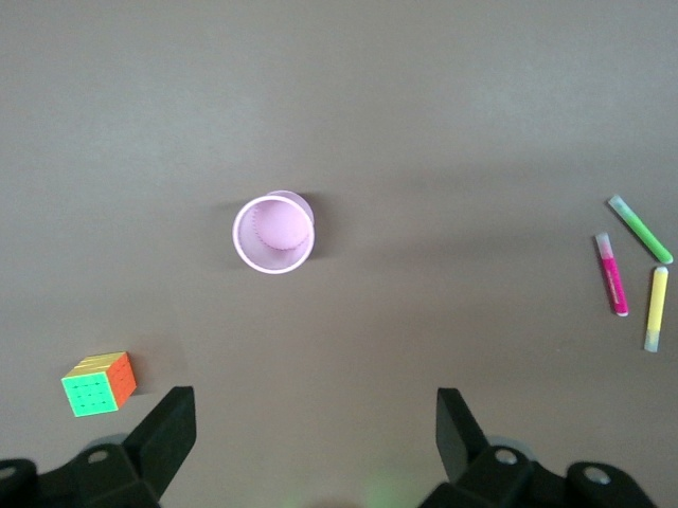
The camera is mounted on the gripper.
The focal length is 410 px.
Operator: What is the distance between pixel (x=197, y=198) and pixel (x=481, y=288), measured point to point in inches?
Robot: 16.3
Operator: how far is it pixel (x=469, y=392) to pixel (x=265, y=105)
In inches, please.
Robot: 20.0
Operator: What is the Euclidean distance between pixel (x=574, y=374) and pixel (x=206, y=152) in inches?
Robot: 24.7
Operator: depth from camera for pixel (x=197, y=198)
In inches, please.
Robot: 21.4
